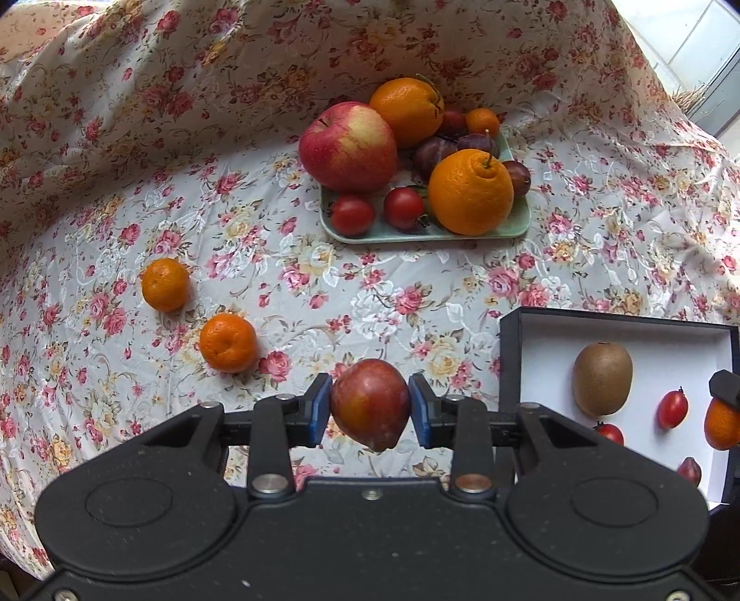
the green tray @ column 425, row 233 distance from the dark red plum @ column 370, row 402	19.1 cm
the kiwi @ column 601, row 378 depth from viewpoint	21.1 cm
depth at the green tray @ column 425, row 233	28.4 cm
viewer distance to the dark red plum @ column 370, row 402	12.3 cm
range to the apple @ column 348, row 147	22.7 cm
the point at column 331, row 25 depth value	22.0 cm
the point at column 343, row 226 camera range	26.3 cm
